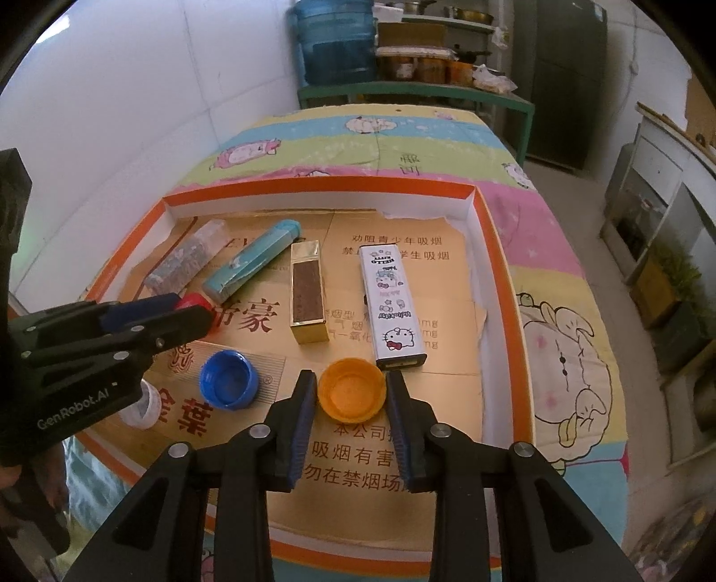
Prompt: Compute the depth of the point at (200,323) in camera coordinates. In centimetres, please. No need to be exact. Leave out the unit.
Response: 14

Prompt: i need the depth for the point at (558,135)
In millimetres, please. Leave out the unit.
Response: 1212

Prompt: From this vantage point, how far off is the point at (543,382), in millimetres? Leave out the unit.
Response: 121

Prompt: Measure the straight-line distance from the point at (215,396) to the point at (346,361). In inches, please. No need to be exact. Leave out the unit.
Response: 3

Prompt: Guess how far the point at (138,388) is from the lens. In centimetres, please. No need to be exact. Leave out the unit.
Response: 7

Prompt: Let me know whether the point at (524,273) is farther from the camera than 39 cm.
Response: nope

